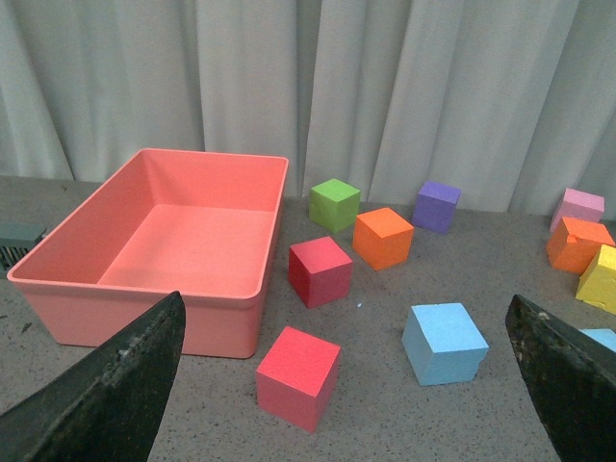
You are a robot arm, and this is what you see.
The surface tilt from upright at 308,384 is 86 deg.
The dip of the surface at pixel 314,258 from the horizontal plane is 0 deg.
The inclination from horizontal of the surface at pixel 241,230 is 1 deg.
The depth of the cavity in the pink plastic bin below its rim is 10 cm.
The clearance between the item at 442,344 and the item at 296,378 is 9 cm.
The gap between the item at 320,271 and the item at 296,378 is 9 cm.
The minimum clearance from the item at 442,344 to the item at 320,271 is 9 cm.
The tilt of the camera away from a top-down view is 58 deg.
